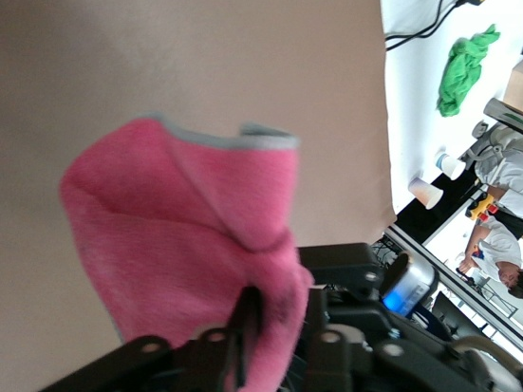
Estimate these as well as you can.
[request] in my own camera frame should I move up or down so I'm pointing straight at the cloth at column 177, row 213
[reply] Up
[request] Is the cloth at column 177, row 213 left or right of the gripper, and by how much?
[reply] Left: 44 millimetres
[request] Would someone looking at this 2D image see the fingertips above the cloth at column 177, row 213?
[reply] No
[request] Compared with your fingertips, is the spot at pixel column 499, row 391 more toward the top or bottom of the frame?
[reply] Bottom
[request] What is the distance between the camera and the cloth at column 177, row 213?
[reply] About 155 millimetres
